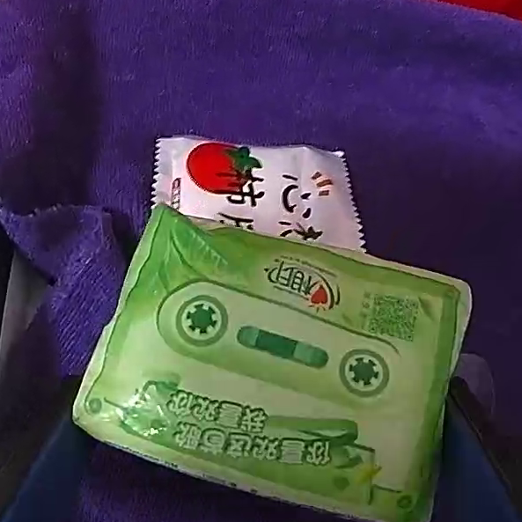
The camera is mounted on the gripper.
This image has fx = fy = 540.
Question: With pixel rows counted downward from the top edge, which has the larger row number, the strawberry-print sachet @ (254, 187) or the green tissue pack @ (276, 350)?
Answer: The green tissue pack.

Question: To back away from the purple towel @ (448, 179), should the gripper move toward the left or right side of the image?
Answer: Left.

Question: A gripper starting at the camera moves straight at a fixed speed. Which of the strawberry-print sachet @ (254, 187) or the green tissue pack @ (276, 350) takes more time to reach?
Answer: The strawberry-print sachet.

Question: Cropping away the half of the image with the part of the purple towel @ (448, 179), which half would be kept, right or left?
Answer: Left.

